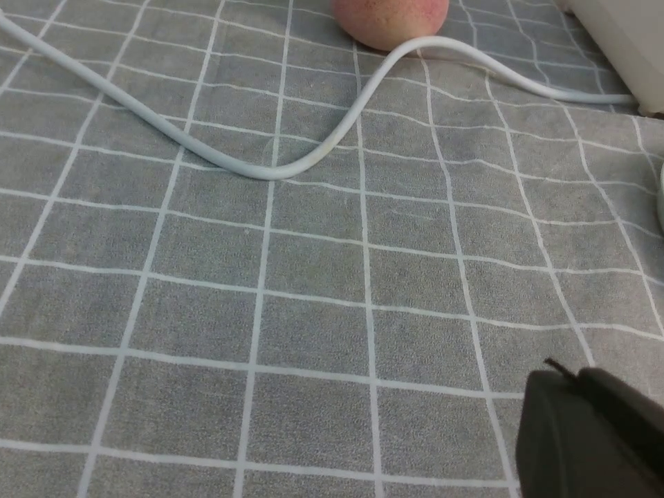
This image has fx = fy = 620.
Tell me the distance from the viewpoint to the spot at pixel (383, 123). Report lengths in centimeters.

37.1 cm

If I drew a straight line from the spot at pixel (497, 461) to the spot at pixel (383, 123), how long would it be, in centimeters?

21.1 cm

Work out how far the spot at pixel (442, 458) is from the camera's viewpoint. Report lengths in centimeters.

22.2 cm

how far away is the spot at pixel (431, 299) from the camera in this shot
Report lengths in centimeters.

27.8 cm

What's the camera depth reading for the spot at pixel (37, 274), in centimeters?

22.6 cm

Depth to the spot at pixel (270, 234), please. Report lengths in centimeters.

27.7 cm

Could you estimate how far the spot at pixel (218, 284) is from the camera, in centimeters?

24.8 cm

